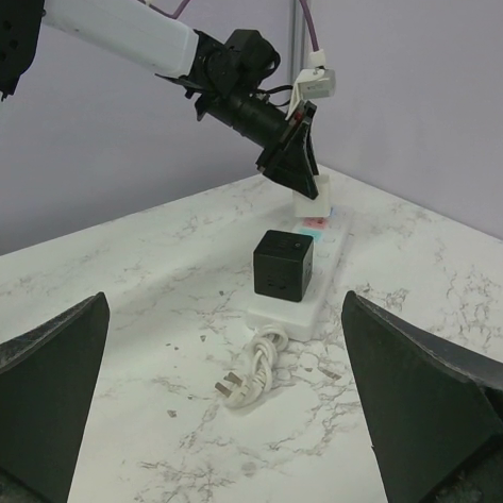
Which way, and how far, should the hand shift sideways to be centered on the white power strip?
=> right by 79 mm
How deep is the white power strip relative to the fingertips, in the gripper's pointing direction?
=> 165 mm
